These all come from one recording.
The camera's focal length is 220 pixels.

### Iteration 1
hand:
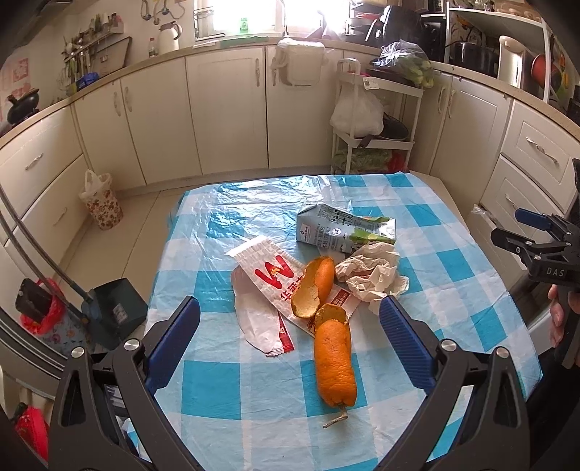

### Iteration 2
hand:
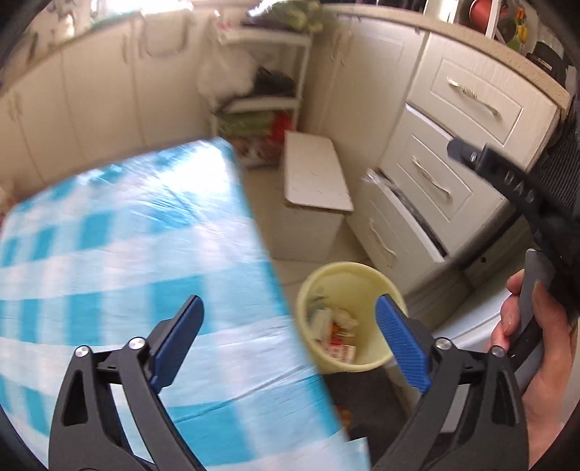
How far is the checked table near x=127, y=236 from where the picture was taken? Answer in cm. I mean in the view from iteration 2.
20.2 centimeters
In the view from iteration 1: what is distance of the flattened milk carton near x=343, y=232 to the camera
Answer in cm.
26.2 centimeters
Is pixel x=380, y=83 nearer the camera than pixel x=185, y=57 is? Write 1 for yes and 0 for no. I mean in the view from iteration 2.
1
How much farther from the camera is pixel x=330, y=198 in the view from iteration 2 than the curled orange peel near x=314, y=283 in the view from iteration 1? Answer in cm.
32.1 centimeters
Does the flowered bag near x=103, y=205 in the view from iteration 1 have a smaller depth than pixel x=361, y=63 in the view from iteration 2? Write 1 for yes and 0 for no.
0
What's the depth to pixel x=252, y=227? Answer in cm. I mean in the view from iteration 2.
23.5 centimeters
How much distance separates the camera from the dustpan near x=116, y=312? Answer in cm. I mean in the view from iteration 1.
60.6 centimeters
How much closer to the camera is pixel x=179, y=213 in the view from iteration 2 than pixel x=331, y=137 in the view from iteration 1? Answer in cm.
83.6 centimeters
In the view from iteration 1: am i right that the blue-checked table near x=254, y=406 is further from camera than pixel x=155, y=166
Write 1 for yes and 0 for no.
0
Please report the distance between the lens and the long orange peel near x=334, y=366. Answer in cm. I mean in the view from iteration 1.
15.6 centimeters
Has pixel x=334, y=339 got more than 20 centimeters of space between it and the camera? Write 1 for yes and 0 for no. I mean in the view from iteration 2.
1
